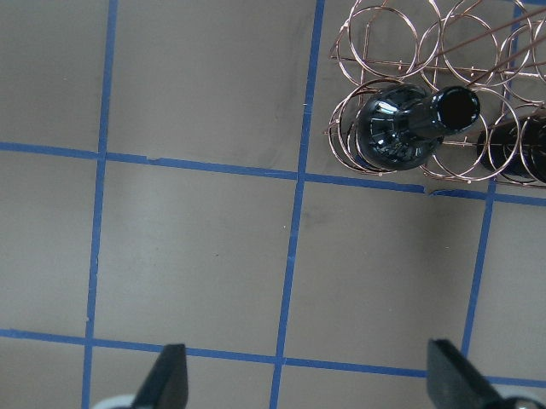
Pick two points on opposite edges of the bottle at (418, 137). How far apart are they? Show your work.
Physical size ~ 6.2 cm
Opposite edges: (418, 87), (418, 165)
Size in pixels = 165 - 87 = 78 px
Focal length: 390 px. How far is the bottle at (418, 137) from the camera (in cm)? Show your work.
Distance = focal length * physical size / size in pixels = 390 * 6.2 / 78 = 31.0 cm
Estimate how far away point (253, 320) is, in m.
0.505
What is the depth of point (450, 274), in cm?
50.1
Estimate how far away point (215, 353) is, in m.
0.509
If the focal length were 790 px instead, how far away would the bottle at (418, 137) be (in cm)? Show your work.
Distance = focal length * physical size / size in pixels = 790 * 6.2 / 78 = 62.8 cm
